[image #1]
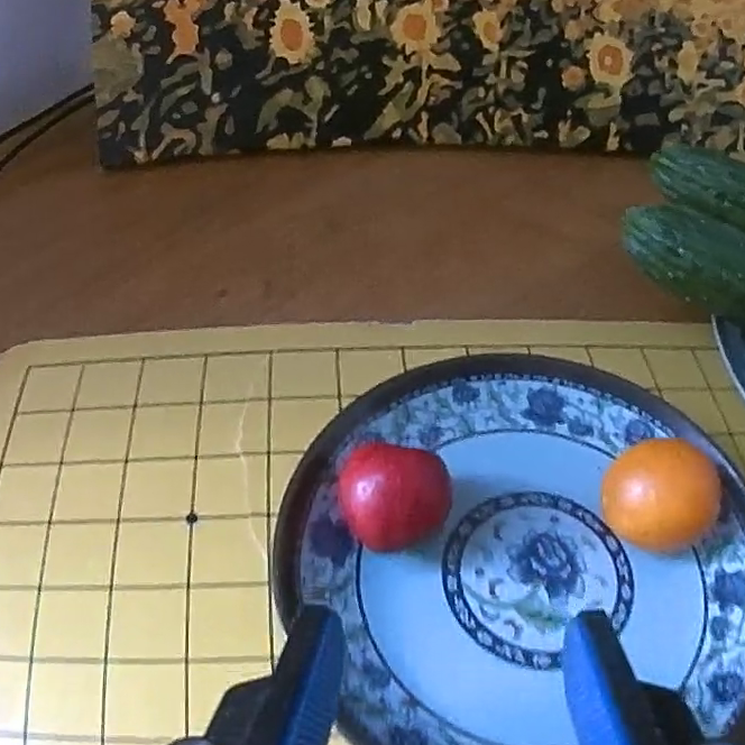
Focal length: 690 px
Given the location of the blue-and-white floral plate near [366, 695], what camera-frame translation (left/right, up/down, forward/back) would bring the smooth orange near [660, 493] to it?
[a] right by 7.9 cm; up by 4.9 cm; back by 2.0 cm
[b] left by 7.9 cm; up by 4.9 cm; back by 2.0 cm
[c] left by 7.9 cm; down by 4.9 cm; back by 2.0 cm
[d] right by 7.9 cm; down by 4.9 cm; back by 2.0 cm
c
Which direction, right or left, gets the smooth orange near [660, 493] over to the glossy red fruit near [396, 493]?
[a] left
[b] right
a
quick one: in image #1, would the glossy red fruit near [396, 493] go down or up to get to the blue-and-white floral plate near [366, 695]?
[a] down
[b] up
a
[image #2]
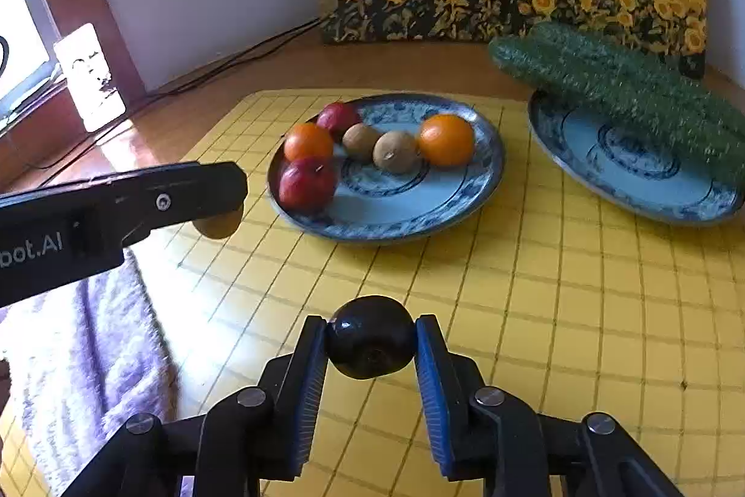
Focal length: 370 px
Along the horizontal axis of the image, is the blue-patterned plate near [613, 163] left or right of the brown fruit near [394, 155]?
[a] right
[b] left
a
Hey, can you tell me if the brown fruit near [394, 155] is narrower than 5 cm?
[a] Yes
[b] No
a
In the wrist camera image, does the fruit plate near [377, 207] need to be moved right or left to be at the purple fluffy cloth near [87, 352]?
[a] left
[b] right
a
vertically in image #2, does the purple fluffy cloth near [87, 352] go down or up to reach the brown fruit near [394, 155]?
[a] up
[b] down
a
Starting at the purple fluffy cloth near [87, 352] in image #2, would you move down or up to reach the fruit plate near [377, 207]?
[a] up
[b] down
a
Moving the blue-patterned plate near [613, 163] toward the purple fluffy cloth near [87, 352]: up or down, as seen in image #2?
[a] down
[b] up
a
